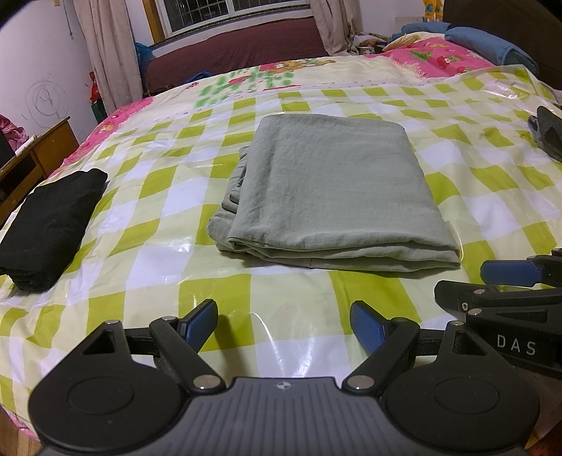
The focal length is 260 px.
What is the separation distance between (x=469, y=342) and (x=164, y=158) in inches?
17.44

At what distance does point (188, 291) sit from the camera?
0.587 feet

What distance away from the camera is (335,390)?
57 millimetres

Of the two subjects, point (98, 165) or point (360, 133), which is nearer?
point (360, 133)

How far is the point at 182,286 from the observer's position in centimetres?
18.3

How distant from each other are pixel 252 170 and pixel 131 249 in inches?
5.63

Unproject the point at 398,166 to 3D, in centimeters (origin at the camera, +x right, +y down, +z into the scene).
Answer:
(11.8, -7.9, 24.2)

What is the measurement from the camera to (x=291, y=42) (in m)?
1.63

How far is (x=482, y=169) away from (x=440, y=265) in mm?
192

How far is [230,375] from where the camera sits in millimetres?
139

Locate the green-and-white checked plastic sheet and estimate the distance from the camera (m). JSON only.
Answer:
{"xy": [140, 253], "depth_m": 0.221}

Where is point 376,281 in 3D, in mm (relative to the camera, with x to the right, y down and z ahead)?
(67, 27, 179)

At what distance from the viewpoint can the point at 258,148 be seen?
0.25 metres

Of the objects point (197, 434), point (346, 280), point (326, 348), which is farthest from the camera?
point (346, 280)

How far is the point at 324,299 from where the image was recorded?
0.544 feet

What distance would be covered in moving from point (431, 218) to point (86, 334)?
31.6cm

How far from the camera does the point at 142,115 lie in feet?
2.51

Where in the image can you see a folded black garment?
[49, 225]
